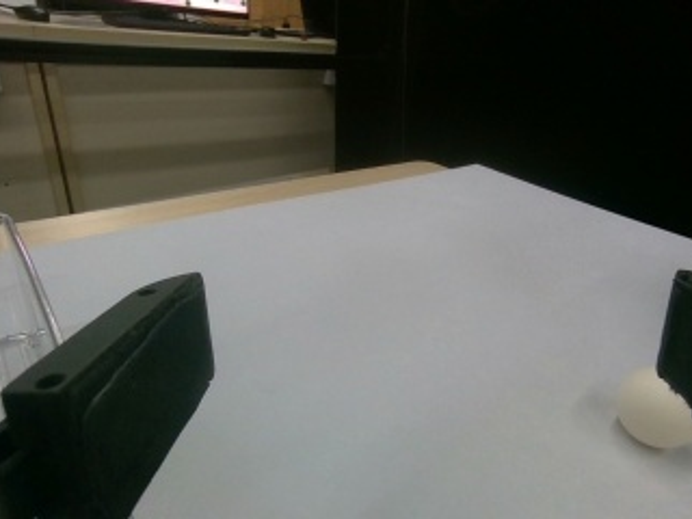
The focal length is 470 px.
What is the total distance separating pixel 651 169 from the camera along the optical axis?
0.828 m

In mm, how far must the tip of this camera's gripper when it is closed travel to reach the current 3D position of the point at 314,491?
134

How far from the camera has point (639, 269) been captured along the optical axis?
1.354ft

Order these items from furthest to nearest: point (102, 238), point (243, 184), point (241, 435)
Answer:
point (243, 184) → point (102, 238) → point (241, 435)

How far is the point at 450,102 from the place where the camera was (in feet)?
4.143

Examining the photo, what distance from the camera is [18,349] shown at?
0.885ft

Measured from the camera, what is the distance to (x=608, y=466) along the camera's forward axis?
0.220m

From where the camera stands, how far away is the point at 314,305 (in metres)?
0.329

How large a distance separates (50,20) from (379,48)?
895 millimetres

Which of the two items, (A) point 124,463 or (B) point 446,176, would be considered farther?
(B) point 446,176

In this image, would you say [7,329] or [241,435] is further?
[7,329]

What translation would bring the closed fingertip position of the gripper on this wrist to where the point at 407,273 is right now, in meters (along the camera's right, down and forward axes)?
(0.031, 0.004, 0.264)

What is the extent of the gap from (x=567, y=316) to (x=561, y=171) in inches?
30.24

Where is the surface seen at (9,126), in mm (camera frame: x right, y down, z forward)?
(-863, -343, 1284)

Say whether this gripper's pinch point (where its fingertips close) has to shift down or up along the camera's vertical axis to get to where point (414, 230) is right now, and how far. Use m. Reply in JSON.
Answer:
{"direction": "up", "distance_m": 0.036}

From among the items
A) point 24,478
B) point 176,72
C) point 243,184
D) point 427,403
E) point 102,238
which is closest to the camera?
point 24,478

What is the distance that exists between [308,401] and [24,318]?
0.167m

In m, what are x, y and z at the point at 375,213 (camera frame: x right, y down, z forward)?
(0.031, -0.048, 0.482)

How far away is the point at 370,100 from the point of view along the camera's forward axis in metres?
1.438

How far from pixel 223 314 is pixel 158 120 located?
137.1cm

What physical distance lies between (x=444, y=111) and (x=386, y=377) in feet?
3.801

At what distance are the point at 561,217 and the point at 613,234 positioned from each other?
0.057 metres

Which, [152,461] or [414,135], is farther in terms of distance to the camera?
[414,135]

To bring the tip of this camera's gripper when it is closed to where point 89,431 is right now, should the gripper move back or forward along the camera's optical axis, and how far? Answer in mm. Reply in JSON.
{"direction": "back", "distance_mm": 54}

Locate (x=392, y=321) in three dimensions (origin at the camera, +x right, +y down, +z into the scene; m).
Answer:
(0.032, 0.042, 0.317)

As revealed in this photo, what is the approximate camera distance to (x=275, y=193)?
569 mm

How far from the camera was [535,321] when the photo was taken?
1.074 feet
